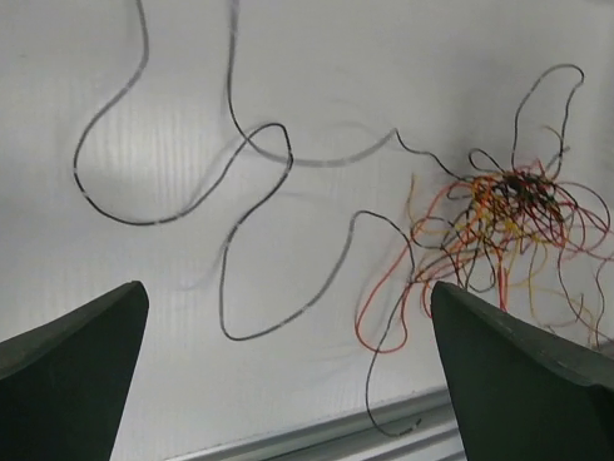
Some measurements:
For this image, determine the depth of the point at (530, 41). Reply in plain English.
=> Somewhere near 0.418 meters.
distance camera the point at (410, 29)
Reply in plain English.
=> Close to 0.343 meters.
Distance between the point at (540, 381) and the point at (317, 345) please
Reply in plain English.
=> About 0.278 meters.
